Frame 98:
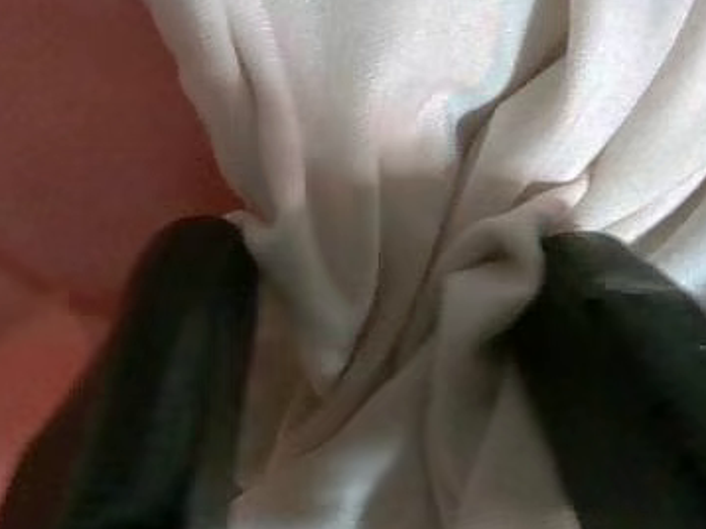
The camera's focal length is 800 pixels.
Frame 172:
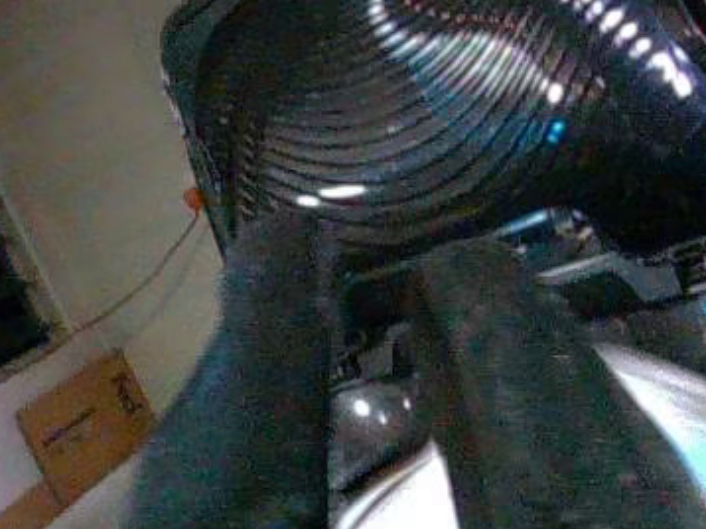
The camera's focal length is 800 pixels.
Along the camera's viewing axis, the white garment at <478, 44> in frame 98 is 9.5 centimeters out.
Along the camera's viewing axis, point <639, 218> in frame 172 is 59.2 centimeters out.
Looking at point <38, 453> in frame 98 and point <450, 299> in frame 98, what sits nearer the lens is point <38, 453> in frame 98.
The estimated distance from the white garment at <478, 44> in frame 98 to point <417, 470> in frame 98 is 5.1 centimeters.
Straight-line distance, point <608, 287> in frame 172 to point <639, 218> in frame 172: 6.0 centimeters.
